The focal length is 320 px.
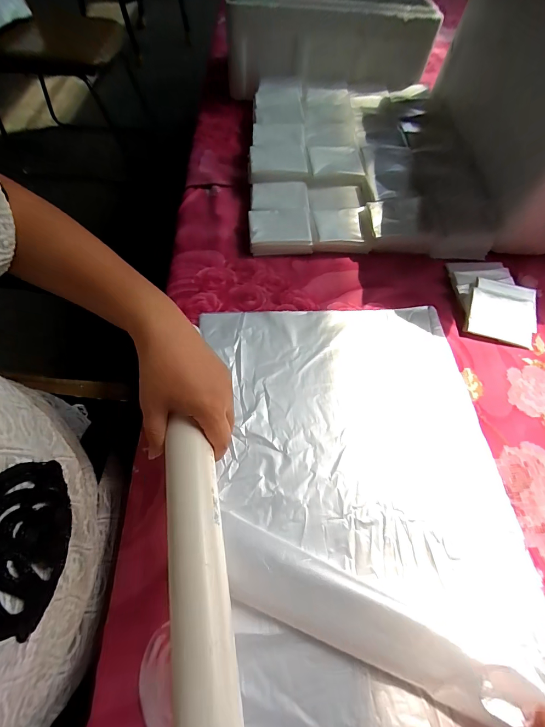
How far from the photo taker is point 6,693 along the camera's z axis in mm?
200

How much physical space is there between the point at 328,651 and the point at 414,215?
49.6cm

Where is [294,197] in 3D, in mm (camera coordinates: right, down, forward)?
(33, -244, 473)

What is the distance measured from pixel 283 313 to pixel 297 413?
0.132 m

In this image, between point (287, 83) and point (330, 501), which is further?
point (287, 83)

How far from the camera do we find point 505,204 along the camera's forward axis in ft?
1.364

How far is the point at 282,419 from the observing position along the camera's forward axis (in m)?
0.345

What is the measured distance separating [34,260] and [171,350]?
0.147 m

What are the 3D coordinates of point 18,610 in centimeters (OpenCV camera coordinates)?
(-14.8, 14.4, 18.8)

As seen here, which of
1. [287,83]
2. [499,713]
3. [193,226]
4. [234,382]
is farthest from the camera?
[287,83]

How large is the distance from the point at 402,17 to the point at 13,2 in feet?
3.949

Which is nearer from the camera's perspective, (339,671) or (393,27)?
(339,671)

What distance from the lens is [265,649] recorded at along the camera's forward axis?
9.92 inches

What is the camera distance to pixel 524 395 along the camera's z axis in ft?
1.226

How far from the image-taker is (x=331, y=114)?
53.5cm

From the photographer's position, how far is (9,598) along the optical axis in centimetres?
18.6

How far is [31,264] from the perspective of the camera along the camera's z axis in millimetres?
279

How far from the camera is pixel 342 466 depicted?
0.324 meters

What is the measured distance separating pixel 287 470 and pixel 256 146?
478mm

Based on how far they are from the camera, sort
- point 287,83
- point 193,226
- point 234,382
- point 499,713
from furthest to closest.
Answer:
1. point 287,83
2. point 193,226
3. point 234,382
4. point 499,713

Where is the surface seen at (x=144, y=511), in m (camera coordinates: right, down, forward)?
(-0.118, 0.137, 0.298)

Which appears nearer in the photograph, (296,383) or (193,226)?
(296,383)

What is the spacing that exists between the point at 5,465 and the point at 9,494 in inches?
0.75
